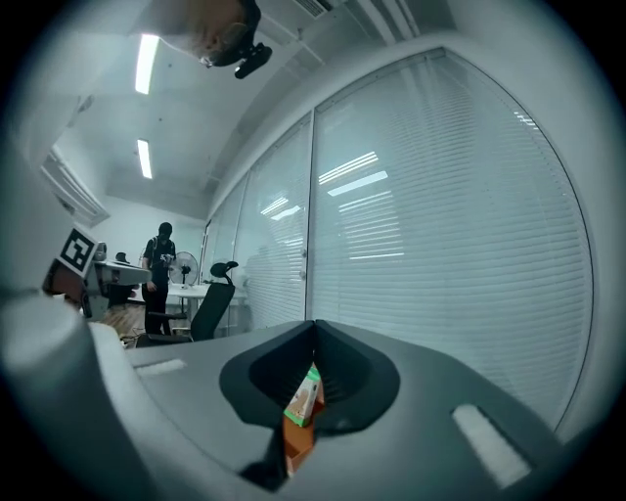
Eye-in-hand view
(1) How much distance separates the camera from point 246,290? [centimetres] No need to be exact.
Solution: 114 centimetres
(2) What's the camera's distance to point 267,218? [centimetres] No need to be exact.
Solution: 106 centimetres
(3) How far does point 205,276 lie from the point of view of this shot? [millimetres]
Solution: 2536 millimetres
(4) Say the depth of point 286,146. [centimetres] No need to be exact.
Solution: 110 centimetres
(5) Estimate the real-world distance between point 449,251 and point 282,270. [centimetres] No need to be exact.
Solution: 77 centimetres
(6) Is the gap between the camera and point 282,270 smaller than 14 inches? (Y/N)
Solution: N
